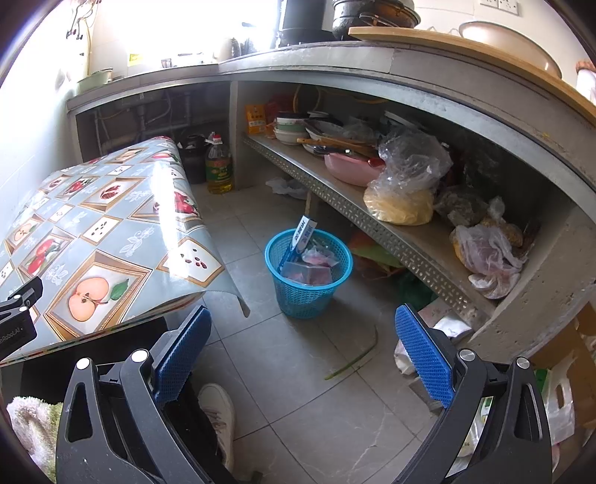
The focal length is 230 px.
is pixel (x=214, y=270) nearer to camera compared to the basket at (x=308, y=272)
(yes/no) Yes
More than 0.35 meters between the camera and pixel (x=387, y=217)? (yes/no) Yes
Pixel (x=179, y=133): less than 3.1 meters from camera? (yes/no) Yes
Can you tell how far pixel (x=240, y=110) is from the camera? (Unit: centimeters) I'd estimate 101.0 centimeters.
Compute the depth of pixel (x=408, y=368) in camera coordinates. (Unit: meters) About 0.566 meters from the camera.
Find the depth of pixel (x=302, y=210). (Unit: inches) The camera is 46.9 inches from pixel (x=302, y=210).
